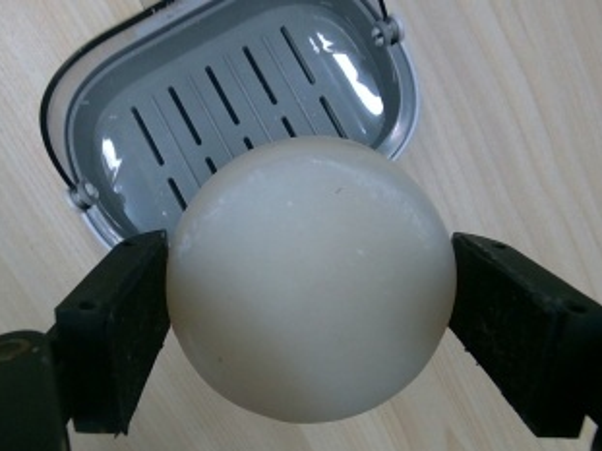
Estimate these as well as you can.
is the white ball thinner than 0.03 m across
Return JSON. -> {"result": false}
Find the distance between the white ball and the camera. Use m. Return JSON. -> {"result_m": 0.079}
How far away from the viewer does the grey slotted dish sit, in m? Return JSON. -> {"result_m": 0.181}
